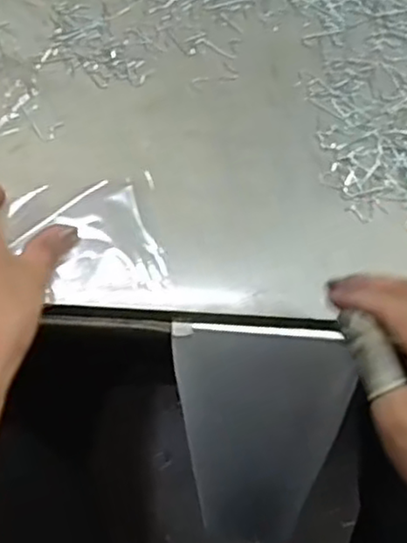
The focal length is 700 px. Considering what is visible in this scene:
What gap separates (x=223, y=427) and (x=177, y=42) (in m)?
0.282

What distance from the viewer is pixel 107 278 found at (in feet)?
1.433

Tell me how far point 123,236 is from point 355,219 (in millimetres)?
151

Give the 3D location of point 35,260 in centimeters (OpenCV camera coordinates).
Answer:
(-10.0, -0.7, 40.8)

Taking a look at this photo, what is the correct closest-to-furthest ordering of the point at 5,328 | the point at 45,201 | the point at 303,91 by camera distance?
1. the point at 5,328
2. the point at 45,201
3. the point at 303,91

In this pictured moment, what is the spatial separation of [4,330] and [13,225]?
96mm

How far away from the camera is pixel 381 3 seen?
53.9cm

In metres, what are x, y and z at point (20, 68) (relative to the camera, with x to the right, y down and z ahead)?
(-0.135, -0.149, 0.504)

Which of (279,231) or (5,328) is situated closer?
(5,328)

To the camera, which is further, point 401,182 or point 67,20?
point 67,20

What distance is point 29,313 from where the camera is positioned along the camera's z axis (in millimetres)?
390

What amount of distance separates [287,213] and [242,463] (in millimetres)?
178

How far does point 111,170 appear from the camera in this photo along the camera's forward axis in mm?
471

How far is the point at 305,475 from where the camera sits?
1.617 feet

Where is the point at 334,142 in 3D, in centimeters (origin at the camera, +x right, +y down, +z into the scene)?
(8.8, -8.7, 48.5)

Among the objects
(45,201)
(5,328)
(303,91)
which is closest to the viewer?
(5,328)

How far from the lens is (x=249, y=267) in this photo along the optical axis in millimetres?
448

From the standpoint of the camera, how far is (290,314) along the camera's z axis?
1.423 ft

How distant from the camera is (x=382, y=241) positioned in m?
0.458

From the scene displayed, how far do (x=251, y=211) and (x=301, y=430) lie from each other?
157 millimetres

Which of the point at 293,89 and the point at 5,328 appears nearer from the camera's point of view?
the point at 5,328

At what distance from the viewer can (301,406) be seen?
0.486 meters
